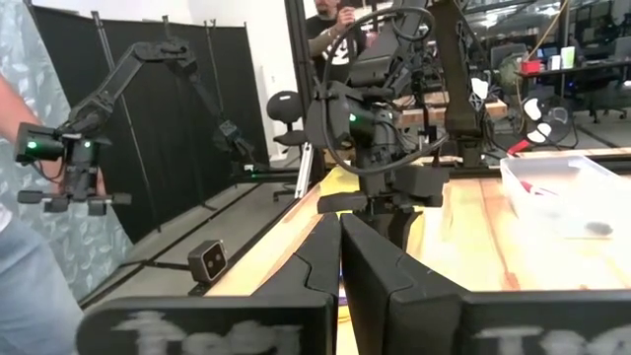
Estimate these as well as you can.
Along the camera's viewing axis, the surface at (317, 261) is 7.1 cm out.
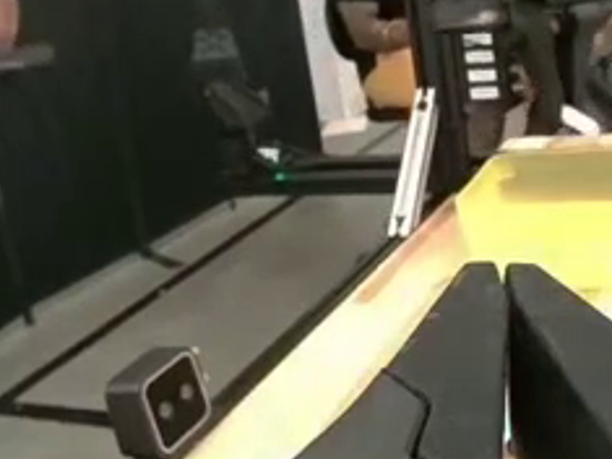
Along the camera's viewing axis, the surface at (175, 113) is 314.0 cm out.
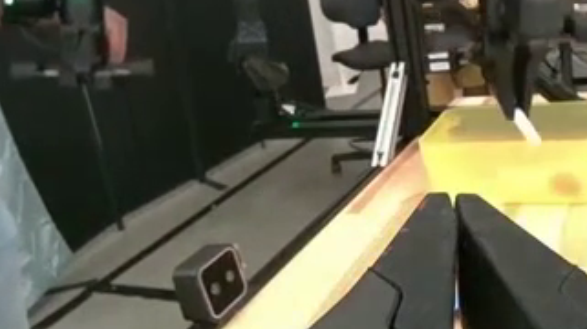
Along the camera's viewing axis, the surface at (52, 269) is 237.2 cm out.
